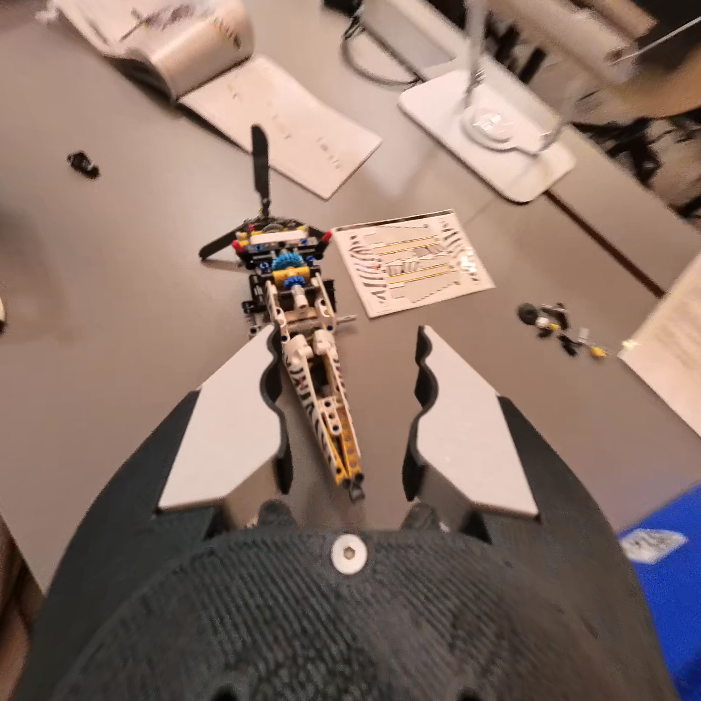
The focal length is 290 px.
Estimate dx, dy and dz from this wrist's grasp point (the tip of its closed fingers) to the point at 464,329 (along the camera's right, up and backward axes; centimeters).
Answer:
(10.9, 0.6, -12.9)

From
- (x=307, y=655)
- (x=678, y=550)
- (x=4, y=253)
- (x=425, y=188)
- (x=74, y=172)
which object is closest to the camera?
(x=307, y=655)

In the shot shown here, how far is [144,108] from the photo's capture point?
0.30m

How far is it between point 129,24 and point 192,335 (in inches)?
15.30

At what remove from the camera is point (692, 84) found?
0.726ft

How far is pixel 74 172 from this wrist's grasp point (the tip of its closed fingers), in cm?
30.3

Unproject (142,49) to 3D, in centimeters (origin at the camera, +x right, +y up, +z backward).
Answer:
(-20.2, 29.4, -28.7)

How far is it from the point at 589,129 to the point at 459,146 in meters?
2.01

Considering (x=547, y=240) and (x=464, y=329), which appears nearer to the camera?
(x=464, y=329)

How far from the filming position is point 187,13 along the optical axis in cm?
31.4

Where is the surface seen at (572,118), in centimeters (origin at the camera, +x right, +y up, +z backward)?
(143.2, 149.8, -189.9)

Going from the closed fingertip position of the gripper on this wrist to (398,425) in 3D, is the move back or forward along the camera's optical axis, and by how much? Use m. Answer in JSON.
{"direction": "forward", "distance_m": 0.083}

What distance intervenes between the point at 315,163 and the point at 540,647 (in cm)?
37.7

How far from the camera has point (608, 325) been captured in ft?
1.05

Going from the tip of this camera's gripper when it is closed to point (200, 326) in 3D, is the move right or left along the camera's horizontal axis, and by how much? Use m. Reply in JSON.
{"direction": "left", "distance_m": 0.119}

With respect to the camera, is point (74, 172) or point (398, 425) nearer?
point (398, 425)

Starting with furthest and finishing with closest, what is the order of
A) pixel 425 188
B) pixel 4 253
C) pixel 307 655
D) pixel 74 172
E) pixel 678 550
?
1. pixel 425 188
2. pixel 74 172
3. pixel 4 253
4. pixel 678 550
5. pixel 307 655

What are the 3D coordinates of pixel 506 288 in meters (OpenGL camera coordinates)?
(0.165, 0.066, -0.310)

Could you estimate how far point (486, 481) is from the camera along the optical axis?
0.07m

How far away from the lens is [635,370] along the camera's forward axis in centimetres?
30.1

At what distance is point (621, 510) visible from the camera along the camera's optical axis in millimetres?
243

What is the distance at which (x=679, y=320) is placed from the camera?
1.117ft

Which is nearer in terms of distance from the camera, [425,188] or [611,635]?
[611,635]

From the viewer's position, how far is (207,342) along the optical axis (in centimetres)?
23.0

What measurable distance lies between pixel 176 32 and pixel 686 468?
64.9 centimetres

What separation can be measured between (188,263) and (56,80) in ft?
0.83

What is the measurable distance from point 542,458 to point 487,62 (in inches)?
26.13
